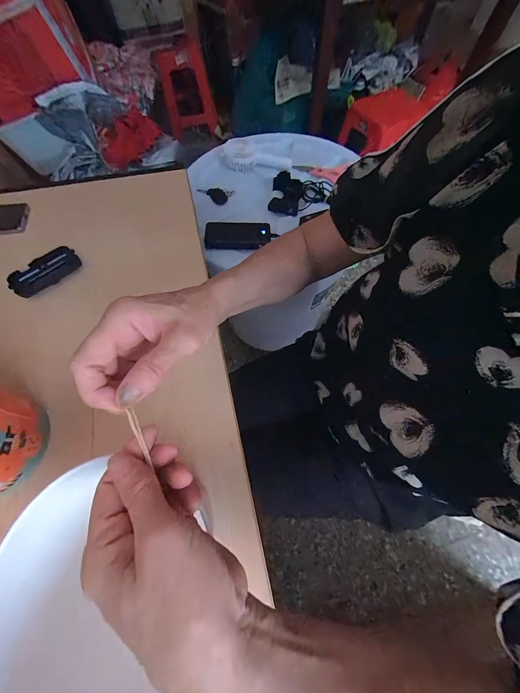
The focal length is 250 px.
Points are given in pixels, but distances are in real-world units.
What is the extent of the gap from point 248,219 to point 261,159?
9.09 inches

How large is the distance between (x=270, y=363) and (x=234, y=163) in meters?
0.625

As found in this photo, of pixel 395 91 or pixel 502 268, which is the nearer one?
pixel 502 268

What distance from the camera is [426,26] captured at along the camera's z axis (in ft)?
5.013

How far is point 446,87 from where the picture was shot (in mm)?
1501

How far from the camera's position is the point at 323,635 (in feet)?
0.552

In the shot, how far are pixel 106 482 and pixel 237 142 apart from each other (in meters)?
0.901

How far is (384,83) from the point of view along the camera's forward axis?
1495 mm

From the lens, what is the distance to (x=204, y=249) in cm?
58.3

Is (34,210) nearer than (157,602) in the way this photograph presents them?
No

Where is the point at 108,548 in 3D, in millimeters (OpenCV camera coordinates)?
(-85, 111, 145)

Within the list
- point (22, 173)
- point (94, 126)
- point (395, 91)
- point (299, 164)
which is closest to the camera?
point (299, 164)

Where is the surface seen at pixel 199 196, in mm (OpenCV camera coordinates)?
(-172, -433, 704)

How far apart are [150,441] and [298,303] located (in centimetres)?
31.0

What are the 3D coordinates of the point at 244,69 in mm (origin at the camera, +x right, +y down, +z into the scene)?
(-106, -1850, 1609)

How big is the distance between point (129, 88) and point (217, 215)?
0.930 m

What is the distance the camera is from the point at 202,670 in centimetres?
11.9

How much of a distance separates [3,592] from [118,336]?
188mm

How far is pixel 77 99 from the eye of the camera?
775 mm

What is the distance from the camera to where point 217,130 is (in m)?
1.849

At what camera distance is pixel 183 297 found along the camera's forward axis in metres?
0.206

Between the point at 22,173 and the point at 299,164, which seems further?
the point at 22,173

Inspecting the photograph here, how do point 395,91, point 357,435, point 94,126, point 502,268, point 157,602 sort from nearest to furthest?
point 157,602, point 502,268, point 357,435, point 94,126, point 395,91
